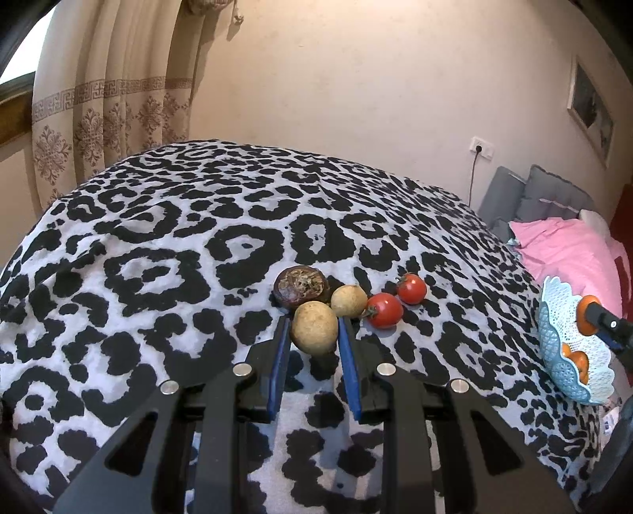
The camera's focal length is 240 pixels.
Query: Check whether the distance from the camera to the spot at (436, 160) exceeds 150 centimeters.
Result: No
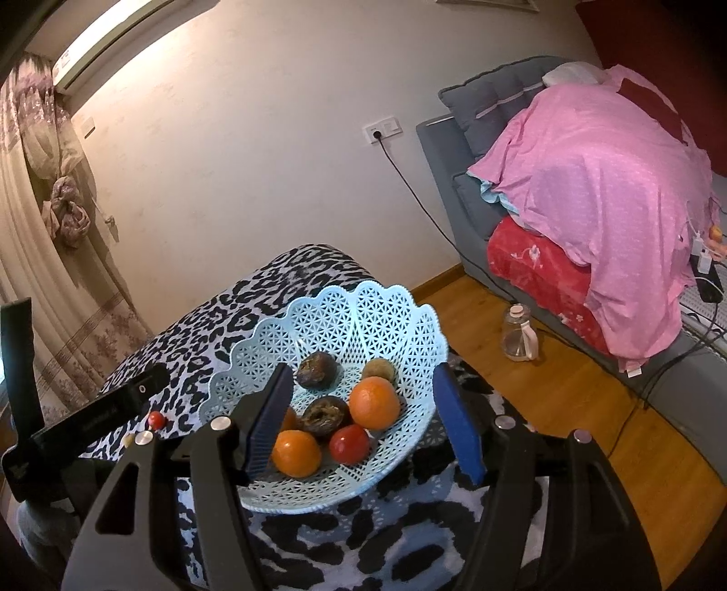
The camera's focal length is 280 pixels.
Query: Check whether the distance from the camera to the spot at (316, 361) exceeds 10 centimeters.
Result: Yes
